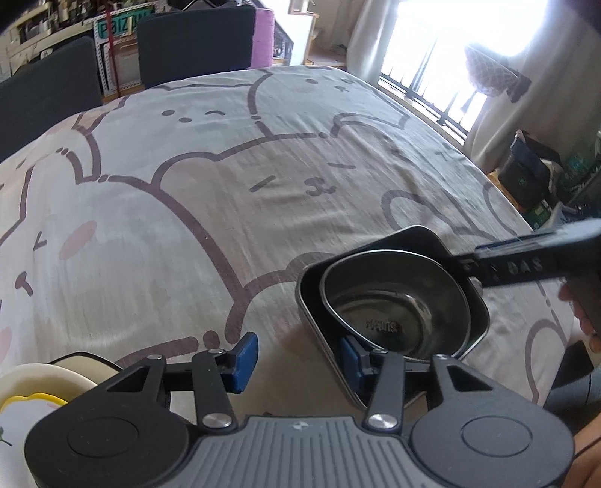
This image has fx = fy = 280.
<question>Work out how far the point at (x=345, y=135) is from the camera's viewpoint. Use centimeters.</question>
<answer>35.0 centimeters.</answer>
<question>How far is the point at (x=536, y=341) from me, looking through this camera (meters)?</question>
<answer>0.239 meters.</answer>
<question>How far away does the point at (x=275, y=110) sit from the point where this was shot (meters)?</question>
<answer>0.356 meters.</answer>
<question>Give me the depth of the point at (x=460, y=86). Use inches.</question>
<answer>66.1 inches.</answer>
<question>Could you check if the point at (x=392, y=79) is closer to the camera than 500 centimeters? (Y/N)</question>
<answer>Y.</answer>
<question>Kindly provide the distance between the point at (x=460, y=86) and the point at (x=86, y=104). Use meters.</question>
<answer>2.534 meters.</answer>
